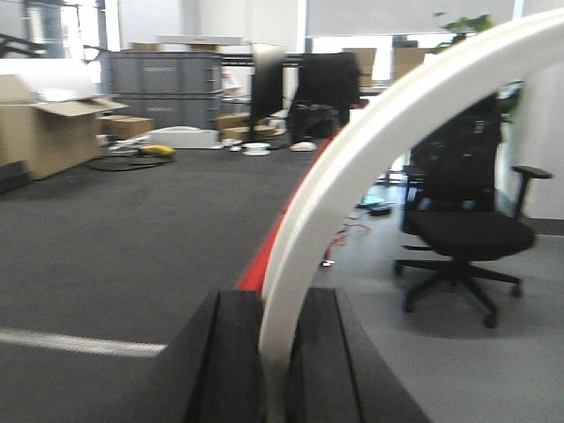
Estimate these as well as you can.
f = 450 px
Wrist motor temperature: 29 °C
Input: What's the camera's distance to the spot at (531, 18)? Measure in inches.
Output: 3.6 inches
Input: please estimate depth for the cardboard box seen at (39, 135)
Measure in inches.
Output: 57.7 inches
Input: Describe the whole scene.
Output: This is an indoor workspace, with a large dark surface on the left holding an open cardboard box and a few other items. An office chair stands on a grey floor to the right, with more boxes, a plant and windows in the background. A pale object and dark gripper parts fill much of the near foreground.
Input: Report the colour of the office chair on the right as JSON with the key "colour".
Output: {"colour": "black"}
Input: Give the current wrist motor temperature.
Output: 29 °C
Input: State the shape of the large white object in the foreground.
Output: A long, curved arc
Input: what depth is the spot at (458, 66) at
Measure in inches.
Output: 3.3 inches
